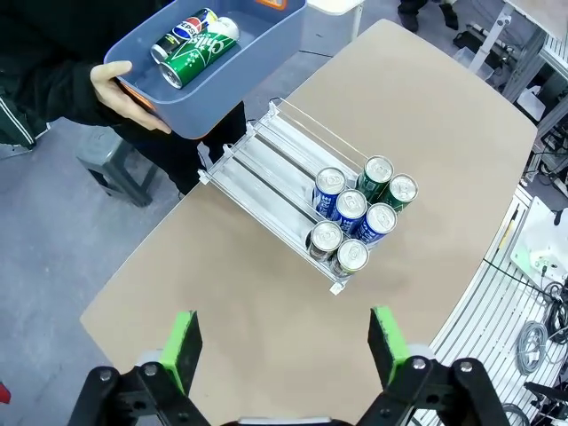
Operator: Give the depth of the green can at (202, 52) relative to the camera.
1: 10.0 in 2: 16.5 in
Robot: 2
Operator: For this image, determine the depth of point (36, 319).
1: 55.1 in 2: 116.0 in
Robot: 1
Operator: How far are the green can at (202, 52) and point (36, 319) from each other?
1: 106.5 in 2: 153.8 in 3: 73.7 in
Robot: 3
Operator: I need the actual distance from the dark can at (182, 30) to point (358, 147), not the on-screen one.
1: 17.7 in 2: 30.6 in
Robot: 1
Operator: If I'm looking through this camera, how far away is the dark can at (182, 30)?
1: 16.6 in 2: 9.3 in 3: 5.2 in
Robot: 1
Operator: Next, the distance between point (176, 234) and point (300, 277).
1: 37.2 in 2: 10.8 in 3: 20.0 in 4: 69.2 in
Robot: 2
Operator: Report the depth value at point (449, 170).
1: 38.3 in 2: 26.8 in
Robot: 2
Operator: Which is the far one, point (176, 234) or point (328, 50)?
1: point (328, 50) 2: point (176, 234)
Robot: 1
